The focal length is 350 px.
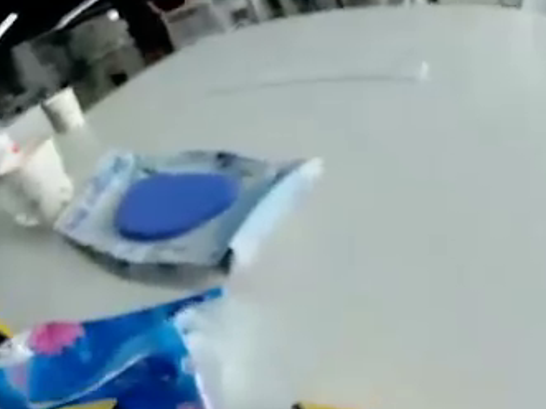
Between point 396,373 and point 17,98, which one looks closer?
point 396,373

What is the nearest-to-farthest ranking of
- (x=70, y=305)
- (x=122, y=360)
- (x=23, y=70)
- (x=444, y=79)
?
(x=122, y=360) < (x=70, y=305) < (x=444, y=79) < (x=23, y=70)

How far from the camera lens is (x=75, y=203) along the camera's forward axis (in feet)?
0.951

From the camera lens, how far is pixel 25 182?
0.262 metres

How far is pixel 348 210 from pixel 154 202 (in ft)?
0.475

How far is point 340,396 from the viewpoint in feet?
0.397

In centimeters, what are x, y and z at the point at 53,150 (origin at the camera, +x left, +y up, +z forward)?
(20.5, 5.8, 28.4)

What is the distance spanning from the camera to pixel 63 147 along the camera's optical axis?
564 millimetres

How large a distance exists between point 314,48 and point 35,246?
1.657ft

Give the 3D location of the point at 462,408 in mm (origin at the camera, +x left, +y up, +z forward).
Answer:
(-77, -71, 102)

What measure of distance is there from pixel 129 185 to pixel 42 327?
15.9 centimetres

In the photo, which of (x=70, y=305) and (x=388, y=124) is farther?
(x=388, y=124)

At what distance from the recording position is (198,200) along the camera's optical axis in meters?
0.242

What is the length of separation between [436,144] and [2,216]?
54.4 cm

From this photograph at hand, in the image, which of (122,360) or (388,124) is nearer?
(122,360)

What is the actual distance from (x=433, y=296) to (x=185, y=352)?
112 millimetres

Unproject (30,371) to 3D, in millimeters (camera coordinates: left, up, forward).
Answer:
(125, -87, 135)

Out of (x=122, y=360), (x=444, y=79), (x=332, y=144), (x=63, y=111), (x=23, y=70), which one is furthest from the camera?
(x=23, y=70)

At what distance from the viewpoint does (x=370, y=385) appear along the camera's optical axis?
0.399ft

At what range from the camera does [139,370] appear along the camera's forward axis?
113 mm

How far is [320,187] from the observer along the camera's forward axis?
0.234 meters

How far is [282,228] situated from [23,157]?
0.286m

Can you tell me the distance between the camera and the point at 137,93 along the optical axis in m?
0.693
